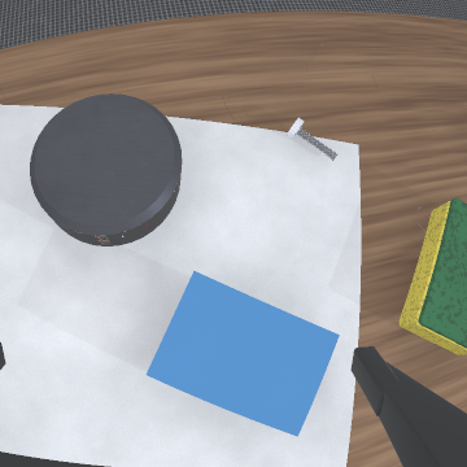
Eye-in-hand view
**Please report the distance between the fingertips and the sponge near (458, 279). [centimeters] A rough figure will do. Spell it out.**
Twenty centimetres

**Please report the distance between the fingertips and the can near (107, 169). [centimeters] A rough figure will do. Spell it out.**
Thirteen centimetres

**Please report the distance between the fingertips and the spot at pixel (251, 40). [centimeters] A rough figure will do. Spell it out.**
Twenty-six centimetres

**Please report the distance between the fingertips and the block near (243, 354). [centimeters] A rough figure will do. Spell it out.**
Ten centimetres

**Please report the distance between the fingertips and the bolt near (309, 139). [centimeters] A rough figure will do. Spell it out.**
Twenty centimetres

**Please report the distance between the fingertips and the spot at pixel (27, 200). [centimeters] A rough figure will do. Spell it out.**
Eighteen centimetres

